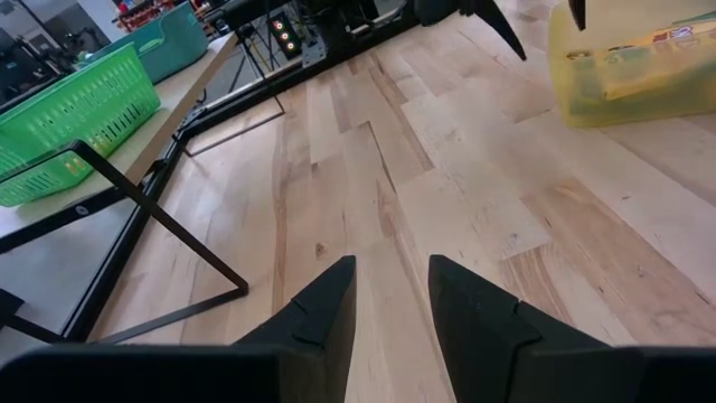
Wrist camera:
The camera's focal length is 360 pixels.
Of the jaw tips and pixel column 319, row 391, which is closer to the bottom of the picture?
Pixel column 319, row 391 is nearer the bottom of the picture than the jaw tips.
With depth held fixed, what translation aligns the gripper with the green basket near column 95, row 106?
To aim the arm at the green basket near column 95, row 106, jog it 220 millimeters left and 32 millimeters up.
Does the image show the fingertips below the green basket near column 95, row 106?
Yes.
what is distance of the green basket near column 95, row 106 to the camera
From the look of it, the green basket near column 95, row 106 is 283 millimeters from the camera.
